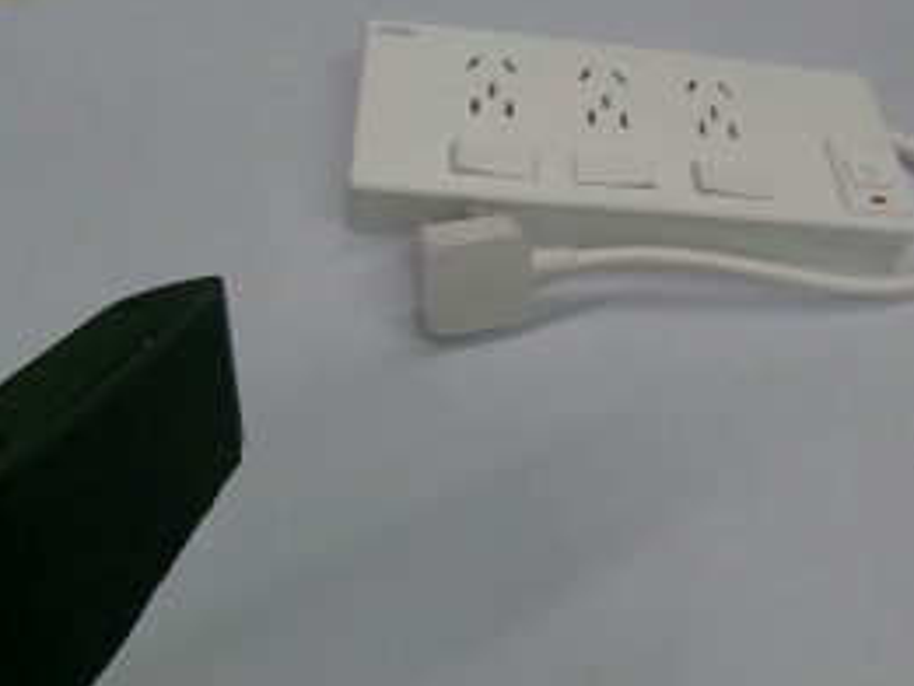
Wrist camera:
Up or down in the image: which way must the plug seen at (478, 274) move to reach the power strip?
up
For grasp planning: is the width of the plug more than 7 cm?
no
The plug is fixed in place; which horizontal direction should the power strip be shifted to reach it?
left
